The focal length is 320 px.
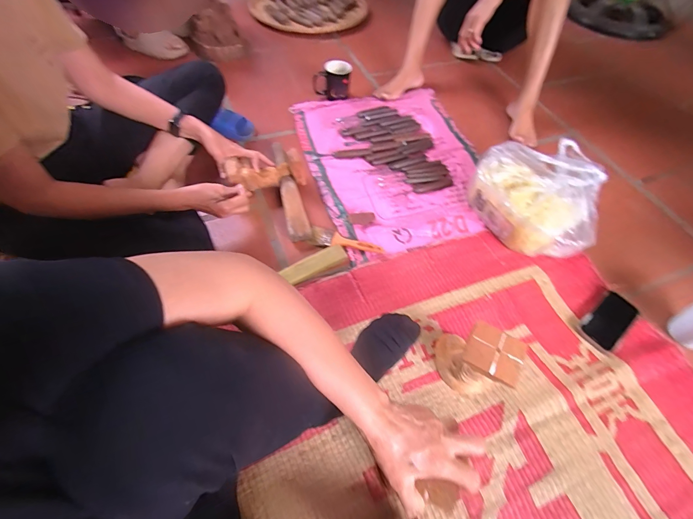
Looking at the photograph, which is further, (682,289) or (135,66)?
(135,66)

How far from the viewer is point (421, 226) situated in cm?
77.7

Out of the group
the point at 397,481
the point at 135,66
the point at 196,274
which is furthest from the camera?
the point at 135,66

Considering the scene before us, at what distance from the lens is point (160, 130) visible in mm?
751

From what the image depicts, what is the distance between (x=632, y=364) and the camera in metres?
0.631

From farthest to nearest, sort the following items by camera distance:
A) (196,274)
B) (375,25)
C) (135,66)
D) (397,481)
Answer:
(375,25), (135,66), (397,481), (196,274)

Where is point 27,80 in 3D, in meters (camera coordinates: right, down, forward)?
(-0.512, -0.287, 0.521)

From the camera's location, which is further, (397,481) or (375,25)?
(375,25)

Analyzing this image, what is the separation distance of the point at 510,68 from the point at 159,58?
1.244m

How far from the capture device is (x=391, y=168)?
2.926ft

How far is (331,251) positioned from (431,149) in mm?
468

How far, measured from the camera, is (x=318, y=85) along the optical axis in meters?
1.017

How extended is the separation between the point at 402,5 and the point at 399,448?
1.749m

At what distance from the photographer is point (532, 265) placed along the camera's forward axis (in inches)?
29.05

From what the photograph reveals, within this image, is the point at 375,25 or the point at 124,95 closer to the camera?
the point at 124,95

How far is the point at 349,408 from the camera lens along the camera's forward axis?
342 millimetres

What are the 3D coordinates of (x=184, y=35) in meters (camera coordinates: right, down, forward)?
(-0.547, -0.756, 1.095)

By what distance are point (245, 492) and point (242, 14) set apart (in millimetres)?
1388

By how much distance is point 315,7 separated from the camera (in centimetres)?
136.4

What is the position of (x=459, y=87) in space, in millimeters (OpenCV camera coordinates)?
(392, -596, 1126)

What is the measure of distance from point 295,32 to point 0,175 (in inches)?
43.97

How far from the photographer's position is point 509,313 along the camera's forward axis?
2.222ft

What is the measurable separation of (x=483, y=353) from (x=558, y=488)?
0.927ft
